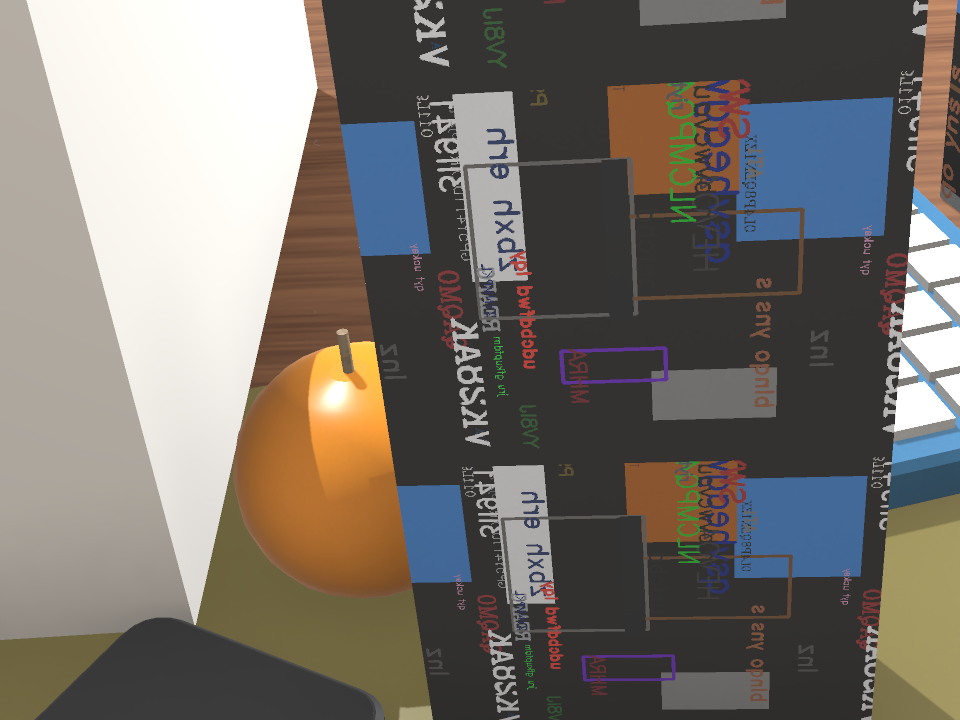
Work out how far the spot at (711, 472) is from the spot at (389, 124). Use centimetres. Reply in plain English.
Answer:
Straight line: 8.3 centimeters.
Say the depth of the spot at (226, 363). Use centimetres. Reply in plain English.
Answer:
The camera is 40.1 centimeters from the spot at (226, 363).
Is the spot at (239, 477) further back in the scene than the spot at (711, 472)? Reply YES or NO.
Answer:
YES
